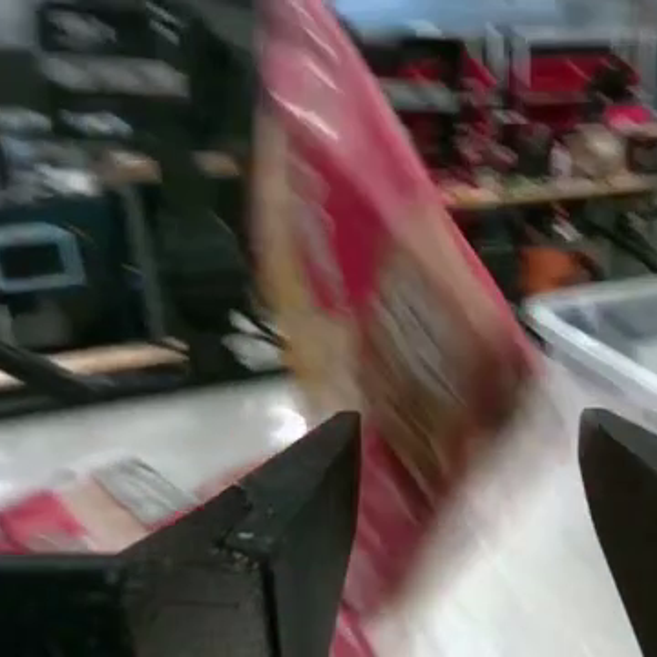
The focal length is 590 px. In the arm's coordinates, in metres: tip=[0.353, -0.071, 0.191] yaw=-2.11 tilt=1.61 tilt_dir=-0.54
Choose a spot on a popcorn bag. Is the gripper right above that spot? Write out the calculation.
Popcorn bag: pixel (406, 344)
Spot straight below the gripper: below the image
Offset right in the image ≈ -0.011 m
Offset up in the image ≈ 0.017 m
Image right, in the arm's axes = (cos(yaw), sin(yaw)) = (cos(-2.11), sin(-2.11)) = (-0.513, -0.858)
Image up, in the arm's axes = (-sin(yaw), cos(yaw)) = (0.858, -0.513)
Move = offset right · image right + offset up · image up = -0.011 · (-0.513, -0.858) + 0.017 · (0.858, -0.513) = (0.020, 0.001) m
Target = tip + move = (0.353, -0.071) + (0.020, 0.001) = (0.373, -0.070) m
Distance to move = √(0.020² + 0.001²) = 0.02002 m
Lined up (within 0.02 m)? 0.02002 ≥ 0.02, so no
